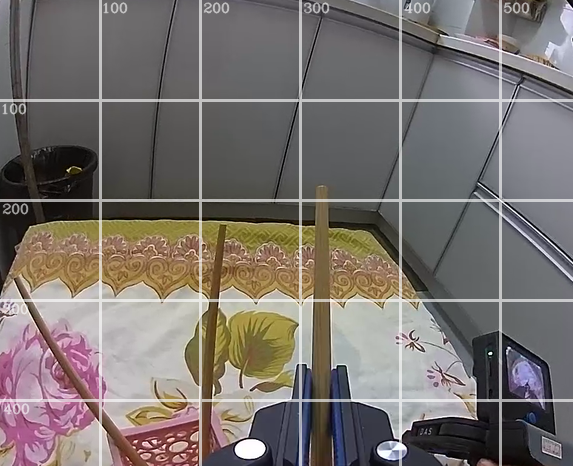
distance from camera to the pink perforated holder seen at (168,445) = 21.5 centimeters
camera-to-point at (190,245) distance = 52.6 centimeters
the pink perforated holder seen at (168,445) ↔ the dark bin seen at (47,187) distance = 67.2 centimeters
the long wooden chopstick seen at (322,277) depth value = 14.3 centimeters
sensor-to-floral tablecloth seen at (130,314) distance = 40.2 centimeters
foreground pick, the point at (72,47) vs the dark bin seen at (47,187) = The dark bin seen at (47,187)
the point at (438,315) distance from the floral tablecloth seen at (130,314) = 91.6 centimeters
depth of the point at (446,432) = 22.0 centimeters
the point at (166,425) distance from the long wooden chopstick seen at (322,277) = 15.8 centimeters
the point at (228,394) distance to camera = 34.7 centimeters
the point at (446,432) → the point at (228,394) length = 21.6 centimeters
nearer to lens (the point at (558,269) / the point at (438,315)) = The point at (558,269)
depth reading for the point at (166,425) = 21.2 centimeters
